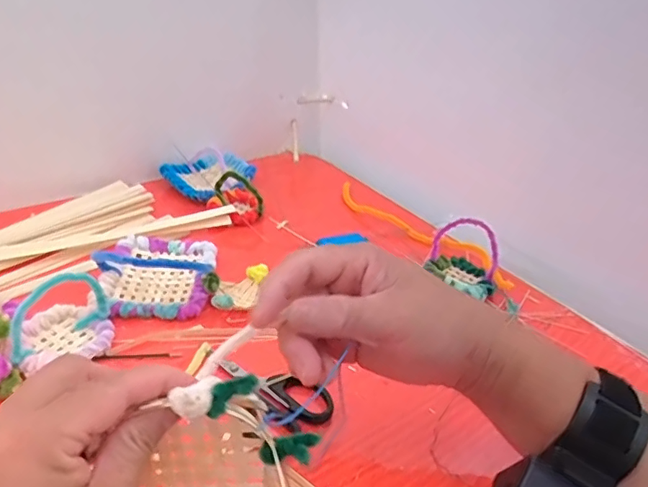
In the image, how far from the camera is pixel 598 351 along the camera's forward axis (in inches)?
18.31

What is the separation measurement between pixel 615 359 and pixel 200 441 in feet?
1.209

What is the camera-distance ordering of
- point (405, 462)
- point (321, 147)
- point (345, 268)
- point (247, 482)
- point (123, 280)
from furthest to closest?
point (321, 147) → point (123, 280) → point (405, 462) → point (345, 268) → point (247, 482)

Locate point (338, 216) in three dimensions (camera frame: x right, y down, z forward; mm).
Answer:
(17, -32, 638)

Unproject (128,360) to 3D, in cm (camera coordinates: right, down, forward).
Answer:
(-14.3, 8.6, 39.8)

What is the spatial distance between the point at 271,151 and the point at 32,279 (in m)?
0.354

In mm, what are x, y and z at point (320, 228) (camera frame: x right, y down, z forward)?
(-4, -17, 638)

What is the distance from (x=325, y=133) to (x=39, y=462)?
627 millimetres

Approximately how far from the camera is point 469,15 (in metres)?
0.434

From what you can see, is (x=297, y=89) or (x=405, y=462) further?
(x=297, y=89)

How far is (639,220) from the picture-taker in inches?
15.12

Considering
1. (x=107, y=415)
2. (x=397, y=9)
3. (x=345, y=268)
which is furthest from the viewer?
(x=397, y=9)

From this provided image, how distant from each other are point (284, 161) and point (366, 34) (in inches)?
7.44

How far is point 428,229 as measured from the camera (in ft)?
1.990

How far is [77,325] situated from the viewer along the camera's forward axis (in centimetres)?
41.3

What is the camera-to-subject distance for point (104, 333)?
1.318 feet

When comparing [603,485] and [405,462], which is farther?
[405,462]

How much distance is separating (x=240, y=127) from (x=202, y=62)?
3.59 inches

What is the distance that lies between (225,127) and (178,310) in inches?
12.82

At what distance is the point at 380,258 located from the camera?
0.299m

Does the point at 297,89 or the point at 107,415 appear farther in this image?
the point at 297,89

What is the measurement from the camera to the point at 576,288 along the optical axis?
523mm

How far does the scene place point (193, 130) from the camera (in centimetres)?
69.7
